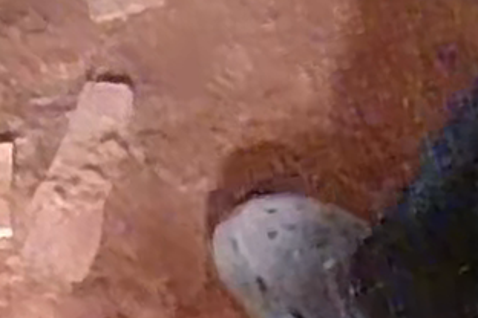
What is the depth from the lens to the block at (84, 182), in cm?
92.7
